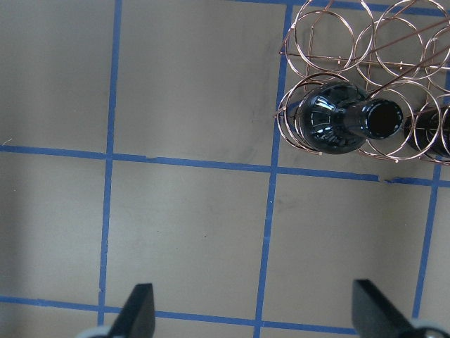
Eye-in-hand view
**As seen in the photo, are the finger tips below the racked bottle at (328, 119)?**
yes

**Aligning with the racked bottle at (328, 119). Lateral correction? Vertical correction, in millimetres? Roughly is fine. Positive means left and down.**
[-80, -91]

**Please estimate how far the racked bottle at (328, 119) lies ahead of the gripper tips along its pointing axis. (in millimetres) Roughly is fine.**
144

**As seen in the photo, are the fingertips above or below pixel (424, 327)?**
above

